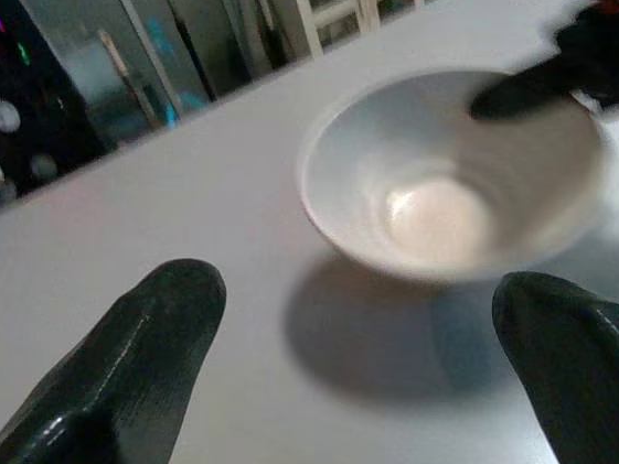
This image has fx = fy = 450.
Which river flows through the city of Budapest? The Danube
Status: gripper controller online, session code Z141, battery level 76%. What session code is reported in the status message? The reported session code is Z141.
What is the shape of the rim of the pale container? Round
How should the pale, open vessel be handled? Grip it gently by the rim and keep it level to avoid dropping or tipping it.
Depth to the point at (x=601, y=129), please. Answer in a sentence. The depth is 0.225 m.
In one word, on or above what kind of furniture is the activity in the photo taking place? Table
